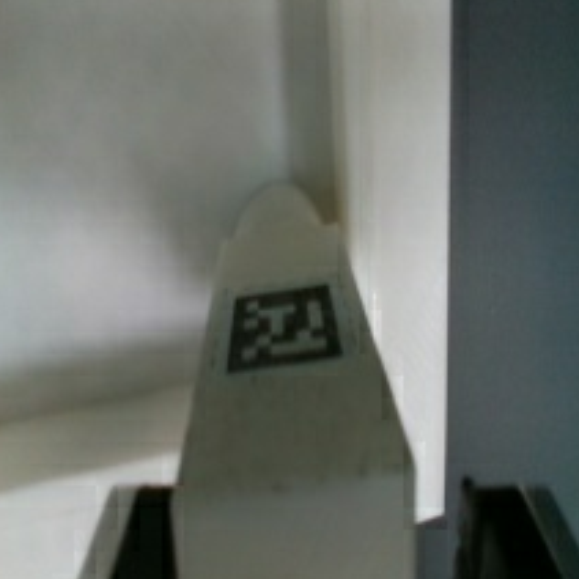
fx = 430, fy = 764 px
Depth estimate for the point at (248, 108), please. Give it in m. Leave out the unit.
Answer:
0.13
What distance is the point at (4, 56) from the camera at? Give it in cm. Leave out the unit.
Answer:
13
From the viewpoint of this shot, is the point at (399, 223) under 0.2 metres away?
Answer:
yes
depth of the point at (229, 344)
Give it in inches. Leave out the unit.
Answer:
3
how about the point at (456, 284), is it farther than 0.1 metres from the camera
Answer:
yes
